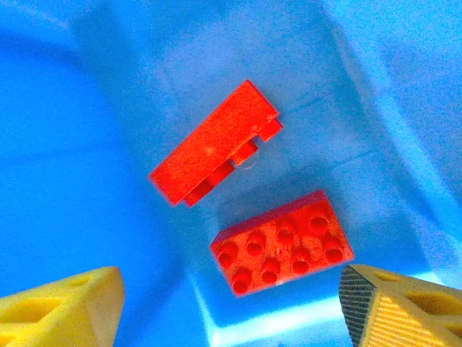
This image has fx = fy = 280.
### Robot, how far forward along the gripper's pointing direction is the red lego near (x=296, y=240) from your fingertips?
4.1cm.

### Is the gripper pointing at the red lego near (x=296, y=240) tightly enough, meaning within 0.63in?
No.

